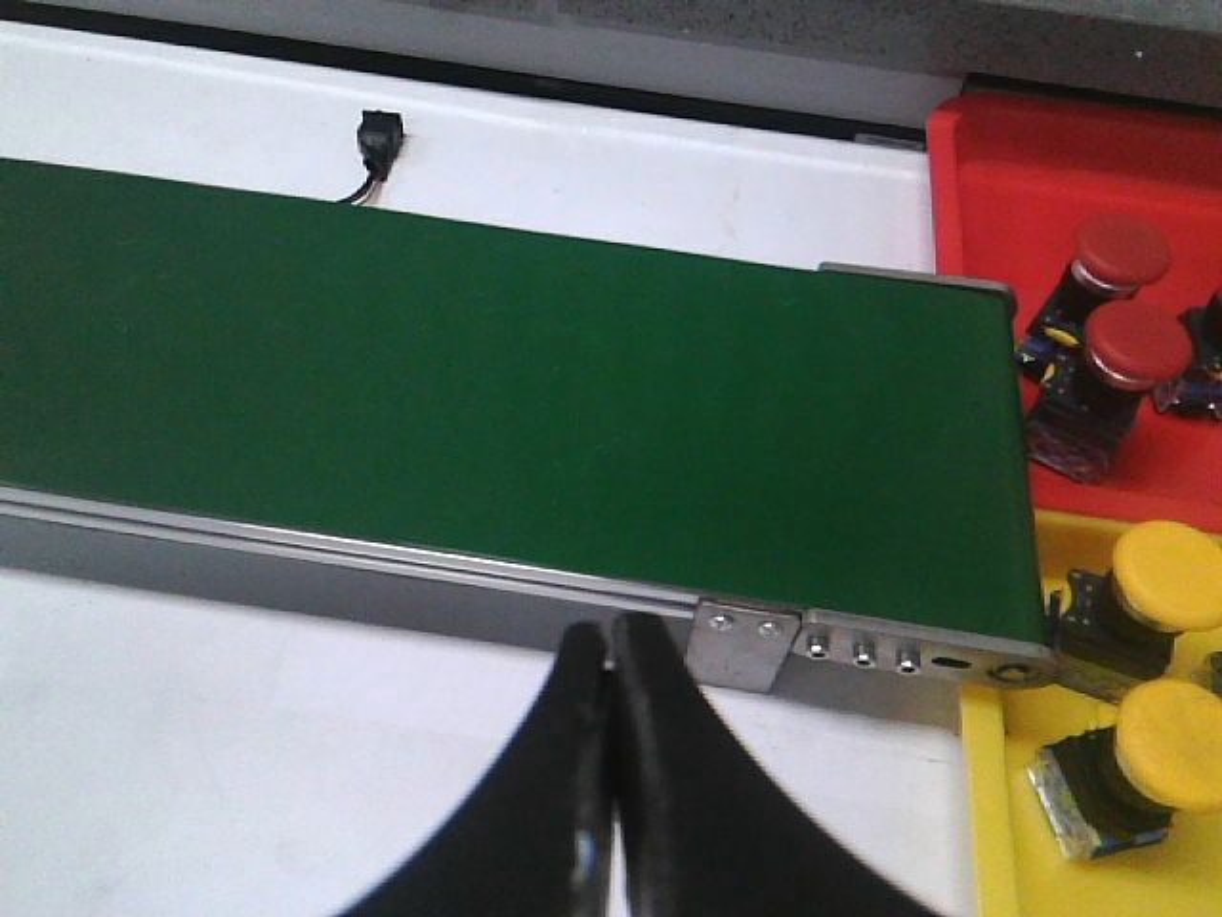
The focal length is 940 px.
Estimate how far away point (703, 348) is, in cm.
35.4
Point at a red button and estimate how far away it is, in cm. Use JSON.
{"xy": [1121, 249], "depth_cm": 37.8}
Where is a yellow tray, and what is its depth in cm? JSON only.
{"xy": [1024, 877], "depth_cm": 31.7}
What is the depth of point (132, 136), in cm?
51.2
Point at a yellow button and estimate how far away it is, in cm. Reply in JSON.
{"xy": [1165, 562], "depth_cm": 30.0}
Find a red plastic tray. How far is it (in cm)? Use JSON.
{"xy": [1024, 167], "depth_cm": 51.1}
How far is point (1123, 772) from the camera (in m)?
0.280
